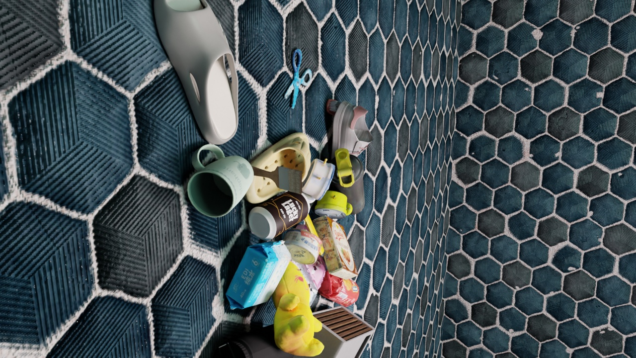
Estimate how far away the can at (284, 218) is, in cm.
93.7
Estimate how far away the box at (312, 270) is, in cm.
111.4
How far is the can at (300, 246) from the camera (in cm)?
99.9
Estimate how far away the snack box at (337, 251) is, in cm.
118.1
